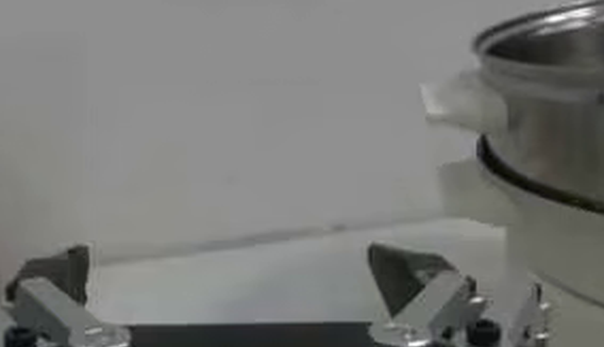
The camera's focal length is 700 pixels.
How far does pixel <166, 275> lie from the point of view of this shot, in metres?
around 0.702 metres
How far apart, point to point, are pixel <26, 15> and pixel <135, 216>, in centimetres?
around 24.1 centimetres
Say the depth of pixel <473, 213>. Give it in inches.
around 18.0 inches
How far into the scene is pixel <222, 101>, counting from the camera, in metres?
around 0.716 metres
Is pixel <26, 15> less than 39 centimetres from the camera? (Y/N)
N
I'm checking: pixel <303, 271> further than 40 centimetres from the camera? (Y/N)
Y
